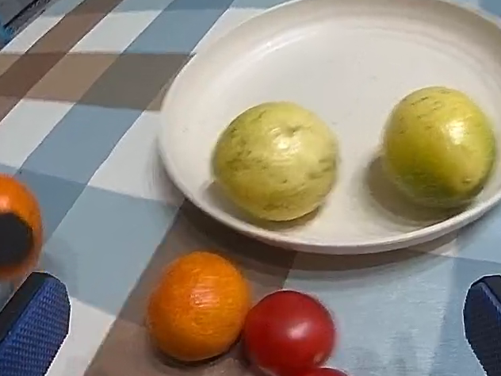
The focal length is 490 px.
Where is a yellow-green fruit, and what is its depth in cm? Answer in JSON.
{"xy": [275, 159], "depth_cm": 18.5}
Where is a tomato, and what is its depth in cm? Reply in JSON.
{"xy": [288, 331], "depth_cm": 15.2}
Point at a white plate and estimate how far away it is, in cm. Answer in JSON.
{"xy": [346, 56], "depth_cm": 29.2}
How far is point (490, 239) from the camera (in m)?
0.19
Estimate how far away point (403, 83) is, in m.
0.26
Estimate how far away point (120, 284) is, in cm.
21.0
